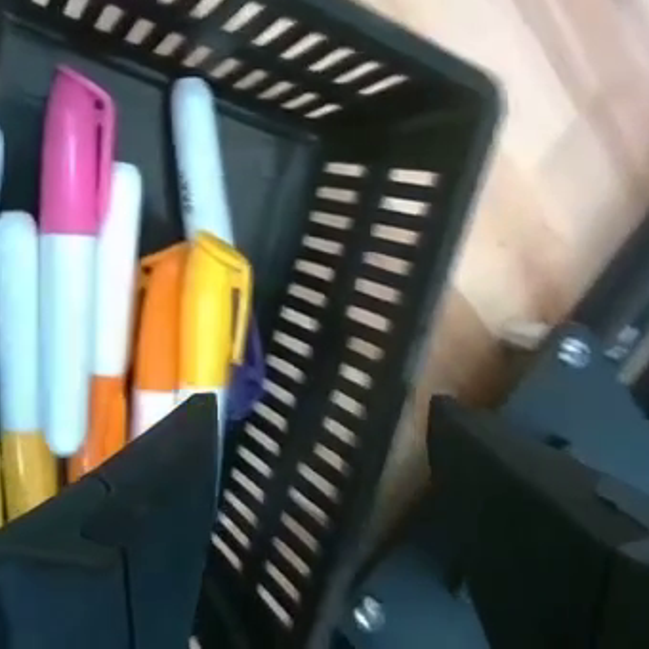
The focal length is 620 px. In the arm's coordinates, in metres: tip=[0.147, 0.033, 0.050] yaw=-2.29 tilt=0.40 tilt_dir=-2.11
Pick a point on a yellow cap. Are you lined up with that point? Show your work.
Yellow cap: at (214, 312)
Spot straight below the gripper: (231, 327)
Offset right in the picture ≈ -0.005 m
Offset up in the picture ≈ 0.005 m
Picture right, in the arm's axes = (cos(yaw), sin(yaw)) = (cos(-2.29), sin(-2.29)) = (-0.659, -0.752)
Picture up, in the arm's axes = (-sin(yaw), cos(yaw)) = (0.752, -0.659)
Move = offset right × picture right + offset up × picture up = -0.005 × (-0.659, -0.752) + 0.005 × (0.752, -0.659) = (0.007, 0.000) m
Target = tip + move = (0.147, 0.033) + (0.007, 0.000) = (0.154, 0.033) m
Length of the move = √(0.007² + 0.000²) = 0.007 m
Lined up (within 0.02 m)? 0.007 < 0.02, so yes
